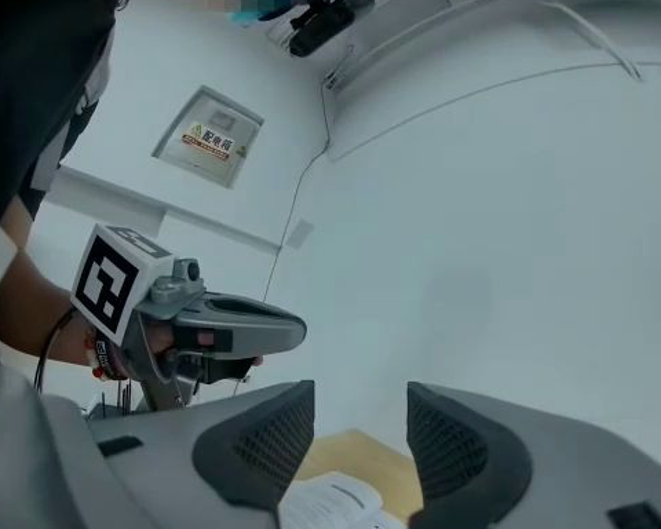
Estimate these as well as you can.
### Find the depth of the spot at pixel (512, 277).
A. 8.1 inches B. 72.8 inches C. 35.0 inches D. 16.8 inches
D.

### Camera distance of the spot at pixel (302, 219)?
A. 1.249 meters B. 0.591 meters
A.

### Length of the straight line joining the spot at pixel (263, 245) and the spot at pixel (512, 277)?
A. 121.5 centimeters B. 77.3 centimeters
A.

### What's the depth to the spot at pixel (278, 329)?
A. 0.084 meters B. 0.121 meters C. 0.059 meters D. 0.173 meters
D.

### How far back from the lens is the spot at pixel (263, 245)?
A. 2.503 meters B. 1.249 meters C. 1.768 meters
B.

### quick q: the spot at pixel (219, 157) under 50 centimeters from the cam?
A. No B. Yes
A.

